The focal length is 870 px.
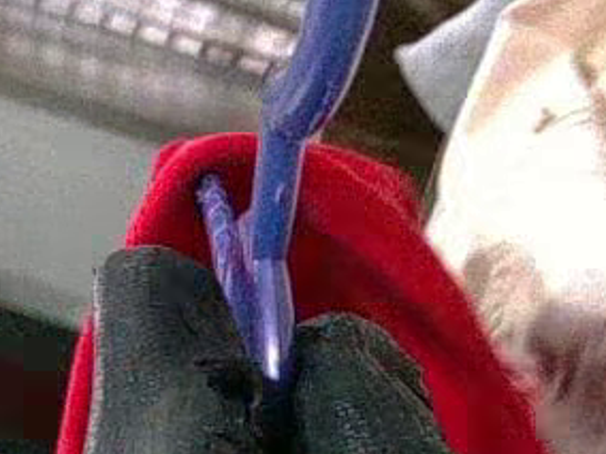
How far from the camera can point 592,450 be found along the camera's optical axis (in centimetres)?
24.0

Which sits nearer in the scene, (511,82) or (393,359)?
(393,359)

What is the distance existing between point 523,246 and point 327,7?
0.24m

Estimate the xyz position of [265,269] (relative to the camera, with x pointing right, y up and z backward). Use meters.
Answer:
(-0.004, -0.004, -0.089)

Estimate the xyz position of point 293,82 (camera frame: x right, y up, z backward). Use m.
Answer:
(-0.001, 0.012, -0.075)

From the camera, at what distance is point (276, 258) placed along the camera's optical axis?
91 millimetres

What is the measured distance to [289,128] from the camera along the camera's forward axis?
0.254ft

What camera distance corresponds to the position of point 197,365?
7.1 cm

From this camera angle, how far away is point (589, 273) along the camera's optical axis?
0.864 feet

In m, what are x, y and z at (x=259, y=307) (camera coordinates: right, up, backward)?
(-0.005, -0.008, -0.087)

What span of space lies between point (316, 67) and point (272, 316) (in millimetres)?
26

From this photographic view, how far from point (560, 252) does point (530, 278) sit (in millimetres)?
14

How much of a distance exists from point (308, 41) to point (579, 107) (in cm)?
25.5

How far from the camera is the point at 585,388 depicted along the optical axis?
0.25 meters

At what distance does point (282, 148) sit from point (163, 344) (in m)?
0.02

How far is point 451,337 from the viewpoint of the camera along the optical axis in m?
0.15

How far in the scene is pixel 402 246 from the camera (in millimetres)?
142

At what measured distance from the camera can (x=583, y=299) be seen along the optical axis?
0.26 m
